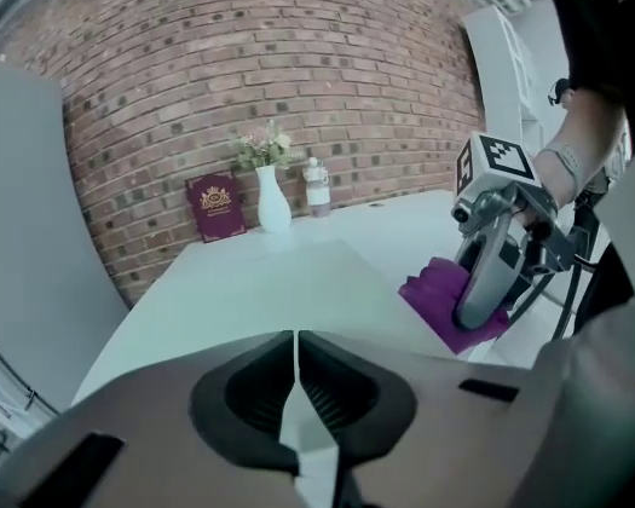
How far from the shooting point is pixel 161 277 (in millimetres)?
378

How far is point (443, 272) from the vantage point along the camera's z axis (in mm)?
167

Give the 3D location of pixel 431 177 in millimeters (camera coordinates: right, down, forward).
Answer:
(623, -400, 872)

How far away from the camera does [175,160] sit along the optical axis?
1.501ft

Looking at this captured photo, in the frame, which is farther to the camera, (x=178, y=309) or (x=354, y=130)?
(x=354, y=130)

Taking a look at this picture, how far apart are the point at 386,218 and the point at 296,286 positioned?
0.392 meters

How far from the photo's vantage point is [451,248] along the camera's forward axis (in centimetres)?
35.3

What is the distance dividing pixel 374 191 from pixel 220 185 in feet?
2.063

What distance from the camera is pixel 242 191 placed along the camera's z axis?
0.587 meters

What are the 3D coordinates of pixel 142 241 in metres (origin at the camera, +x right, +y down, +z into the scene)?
(-0.657, -0.038, 0.507)

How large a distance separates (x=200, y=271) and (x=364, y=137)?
30.10 inches

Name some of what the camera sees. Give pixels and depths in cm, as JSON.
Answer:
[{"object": "cloth", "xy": [439, 296], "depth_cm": 15.0}, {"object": "board", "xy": [270, 287], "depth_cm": 31.4}]

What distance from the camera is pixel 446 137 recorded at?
0.816 m

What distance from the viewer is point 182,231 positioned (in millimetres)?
558

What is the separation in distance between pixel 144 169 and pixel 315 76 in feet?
2.308

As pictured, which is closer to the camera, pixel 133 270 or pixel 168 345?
pixel 168 345

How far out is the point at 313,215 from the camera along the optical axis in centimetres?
65.2

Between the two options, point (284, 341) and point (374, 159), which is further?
point (374, 159)
